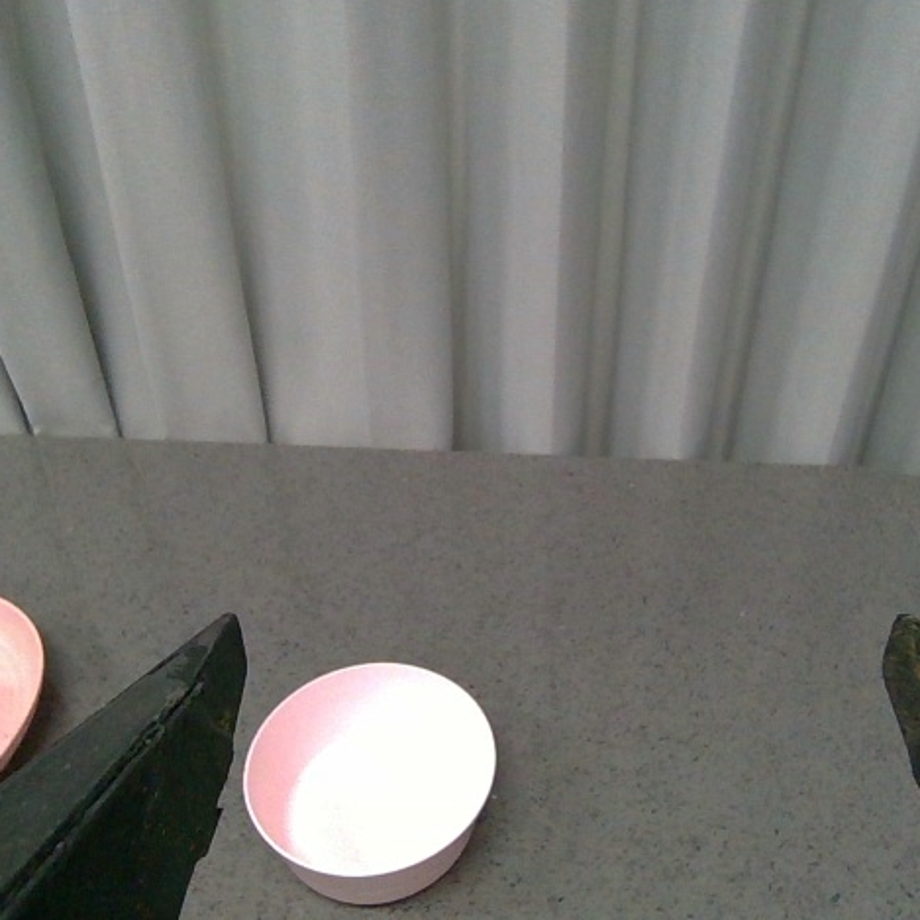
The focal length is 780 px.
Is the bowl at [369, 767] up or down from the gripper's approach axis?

down

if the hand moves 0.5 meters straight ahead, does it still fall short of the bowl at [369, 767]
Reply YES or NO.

NO

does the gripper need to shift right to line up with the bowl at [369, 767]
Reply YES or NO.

NO

